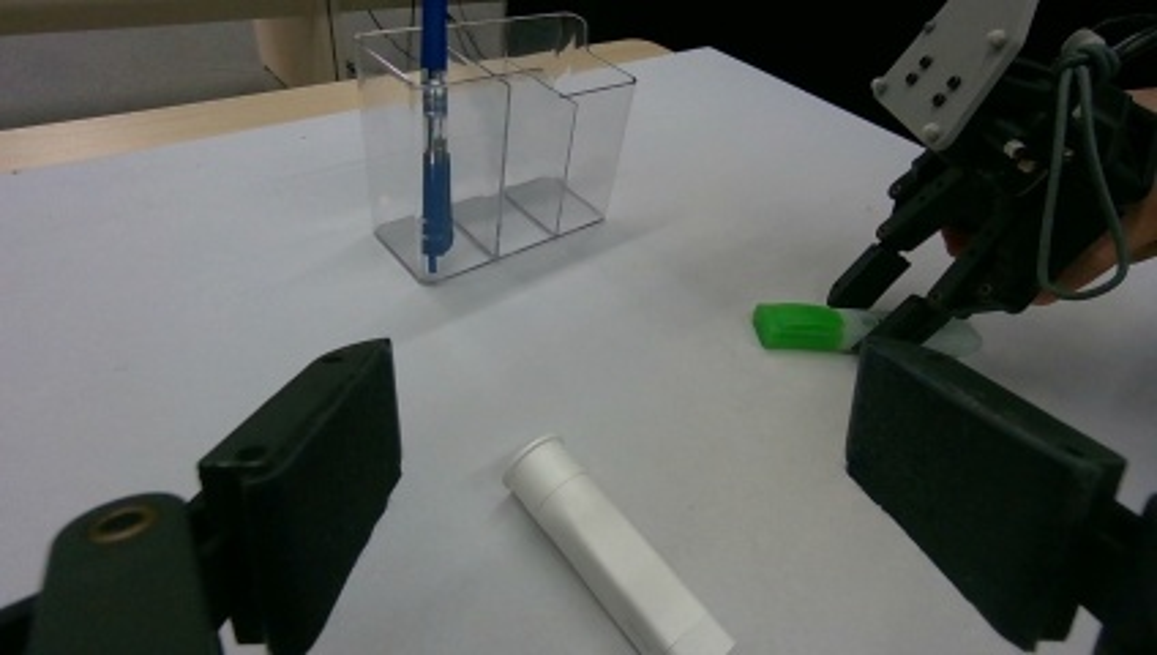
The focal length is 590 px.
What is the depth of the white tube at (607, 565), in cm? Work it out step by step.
Real size ≈ 2.1 cm
Opposite edges: (587, 583), (639, 538)
Size in pixels = √((639 − 587)² + (583 − 538)²) = 69 px
Depth = focal length × real size / size in pixels = 590 × 2.1 / 69 = 18.0 cm
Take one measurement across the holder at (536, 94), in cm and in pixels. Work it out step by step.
Real size ≈ 13.1 cm
Opposite edges: (365, 160), (621, 134)
Size in pixels = √((621 − 365)² + (160 − 134)²) = 257 px
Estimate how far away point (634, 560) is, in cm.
18.3
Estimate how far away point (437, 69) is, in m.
0.27
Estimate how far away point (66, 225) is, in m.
0.29
